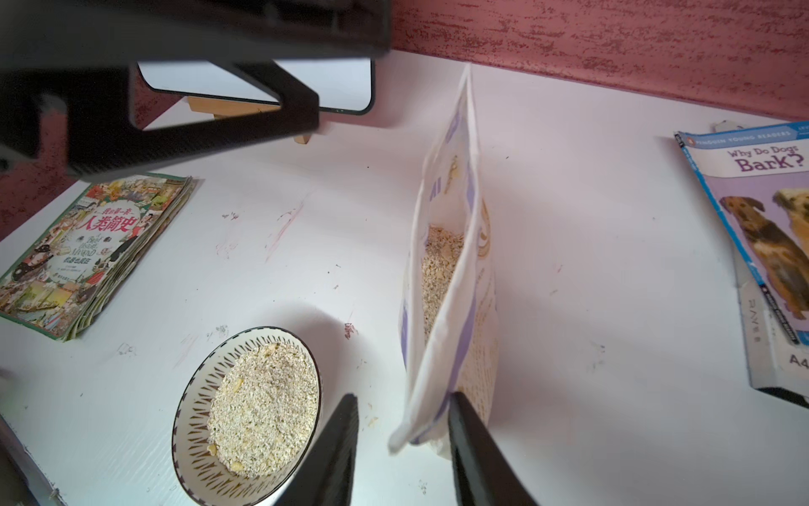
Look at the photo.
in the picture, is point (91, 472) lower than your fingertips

yes

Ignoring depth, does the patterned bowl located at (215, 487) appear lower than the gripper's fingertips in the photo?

yes

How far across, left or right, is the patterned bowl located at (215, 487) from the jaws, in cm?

13.1 cm left

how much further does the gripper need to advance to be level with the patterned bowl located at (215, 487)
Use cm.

4.5 cm

